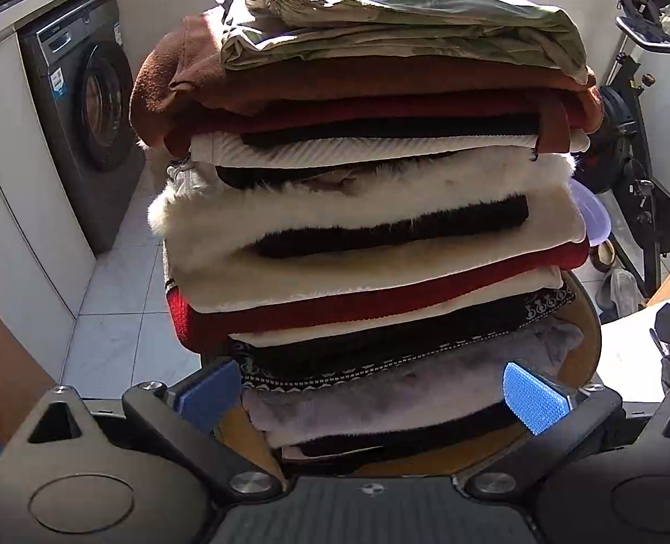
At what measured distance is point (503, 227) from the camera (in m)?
0.41

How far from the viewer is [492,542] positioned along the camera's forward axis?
0.05 meters

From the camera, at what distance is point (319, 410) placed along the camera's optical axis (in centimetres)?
44.4

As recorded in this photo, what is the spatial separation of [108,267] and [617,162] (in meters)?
1.88

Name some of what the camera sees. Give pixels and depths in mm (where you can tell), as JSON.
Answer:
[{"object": "fluffy white garment", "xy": [369, 200], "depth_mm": 359}, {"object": "white worktop", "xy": [6, 10]}, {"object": "round brown stool", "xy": [587, 339], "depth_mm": 499}, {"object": "brown sweater", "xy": [186, 77], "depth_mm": 281}]

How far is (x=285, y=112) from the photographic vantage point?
0.30m

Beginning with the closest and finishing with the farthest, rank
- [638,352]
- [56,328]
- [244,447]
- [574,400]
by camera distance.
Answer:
[574,400] < [244,447] < [638,352] < [56,328]

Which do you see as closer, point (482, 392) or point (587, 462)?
point (587, 462)

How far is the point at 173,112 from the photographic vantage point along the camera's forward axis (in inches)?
11.83

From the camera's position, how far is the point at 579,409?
7.8 centimetres

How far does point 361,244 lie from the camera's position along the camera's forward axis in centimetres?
39.3

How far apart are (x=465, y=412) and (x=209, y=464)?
49.0 centimetres

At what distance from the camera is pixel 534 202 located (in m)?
0.42

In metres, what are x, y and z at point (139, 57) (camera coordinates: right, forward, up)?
(-0.790, 1.355, 0.833)

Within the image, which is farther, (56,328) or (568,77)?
(56,328)

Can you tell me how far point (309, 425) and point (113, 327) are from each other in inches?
36.95

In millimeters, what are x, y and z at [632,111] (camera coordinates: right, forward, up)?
(1104, 1179, 604)

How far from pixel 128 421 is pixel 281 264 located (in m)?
0.30
